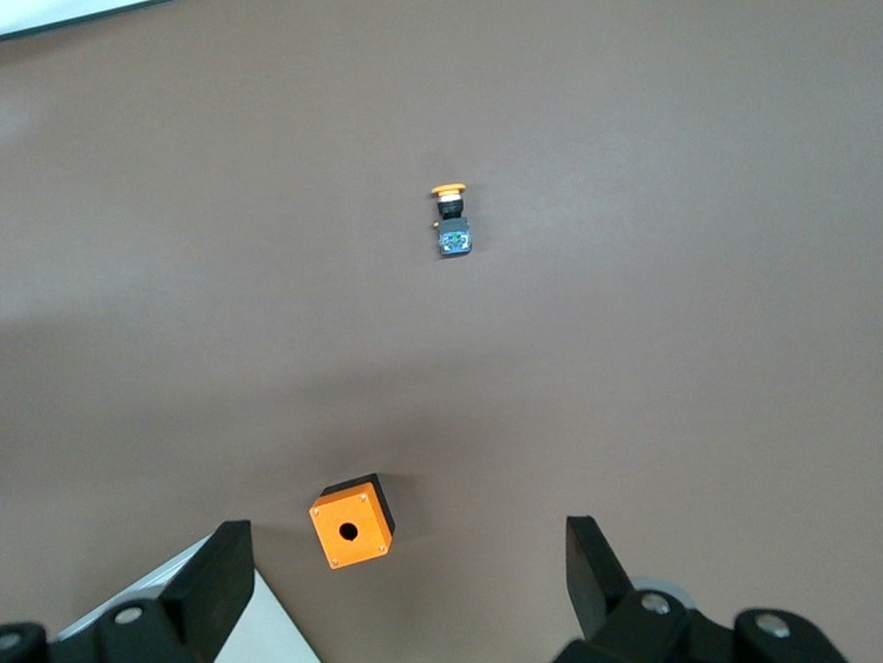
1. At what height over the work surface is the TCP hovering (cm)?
The tips are 47.7 cm up.
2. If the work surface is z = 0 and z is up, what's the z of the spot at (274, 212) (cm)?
It's 0.0 cm up.
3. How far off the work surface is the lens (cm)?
It's 63.2 cm up.
